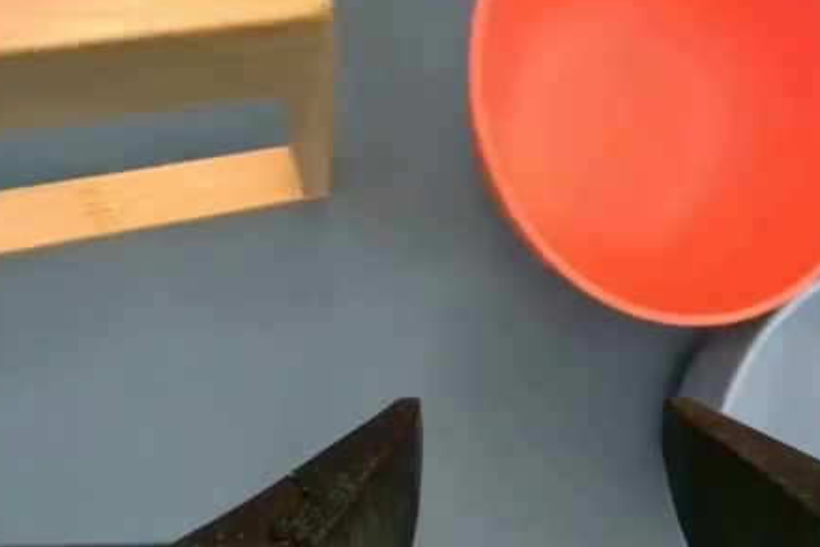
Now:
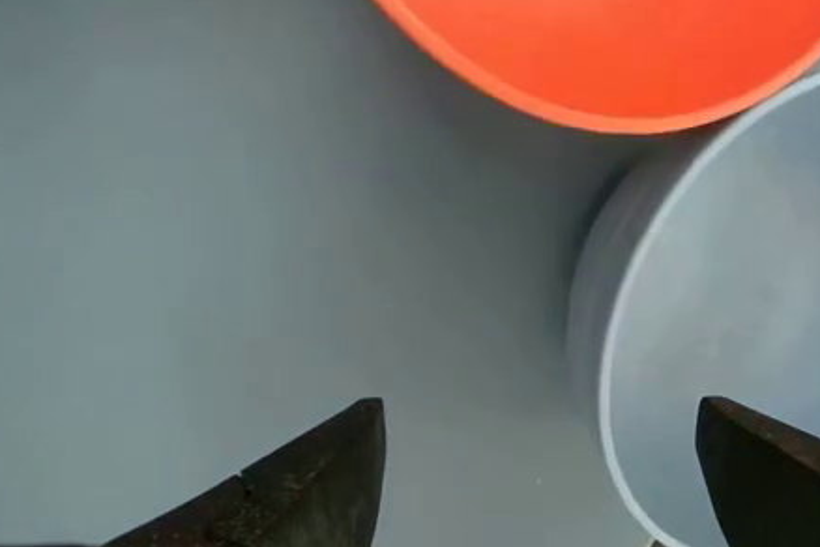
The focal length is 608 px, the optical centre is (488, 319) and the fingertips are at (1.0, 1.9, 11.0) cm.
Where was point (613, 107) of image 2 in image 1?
[685, 307]
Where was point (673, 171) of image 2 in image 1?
[740, 347]
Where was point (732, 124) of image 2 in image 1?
[778, 314]
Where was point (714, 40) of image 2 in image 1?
[753, 253]
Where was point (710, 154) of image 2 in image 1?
[767, 333]
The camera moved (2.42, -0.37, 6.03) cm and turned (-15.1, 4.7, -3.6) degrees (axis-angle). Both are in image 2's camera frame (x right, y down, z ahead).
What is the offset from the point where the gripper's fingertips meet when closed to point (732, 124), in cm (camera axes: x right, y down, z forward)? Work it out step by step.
Match in image 1: (778, 314)
Lens distortion: small
Corrected for the turn = (778, 314) rotated by (15.1, -4.7, 3.6) degrees = (732, 170)
Disparity in y = 170 - 124 = 46 px
Pixels from centre = 170 - 319 = -149 px
Depth = (focal length × move down - pixels from centre × move ahead) / disparity = (608 × (-0.37) - (-149) × 6.03) / 46 = (-224.96 - (-898.47)) / 46 = 673.51 / 46 = 14.6 cm
Right of the camera = (x - centre x) × depth / focal length = (732 - 488) × 14.6 / 608 = 5.9 cm
Down from the camera = (y - centre y) × depth / focal length = (124 - 319) × 14.6 / 608 = -4.7 cm
Offset = (right, down, depth) - fingertips = (5.9, -4.7, 14.6) - (1.0, 1.9, 11.0) = (4.9, -6.6, 3.6) cm
Between the fingers? no
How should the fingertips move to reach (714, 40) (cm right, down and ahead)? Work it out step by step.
Match in image 1: (753, 253)
Lens distortion: small
Corrected for the turn = (753, 253) rotated by (15.1, -4.7, 3.6) degrees = (718, 104)
Disparity in y = 104 - 40 = 64 px
Pixels from centre = 104 - 319 = -215 px
Depth = (focal length × move down - pixels from centre × move ahead) / disparity = (608 × (-0.37) - (-215) × 6.03) / 64 = (-224.96 - (-1296.45)) / 64 = 1071.49 / 64 = 16.7 cm
Right of the camera ≈ 6.3 cm
Down from the camera ≈ -7.8 cm
Offset = (right, down, depth) - fingertips = (6.3, -7.8, 16.7) - (1.0, 1.9, 11.0) = (5.3, -9.7, 5.7) cm
Between the fingers? no
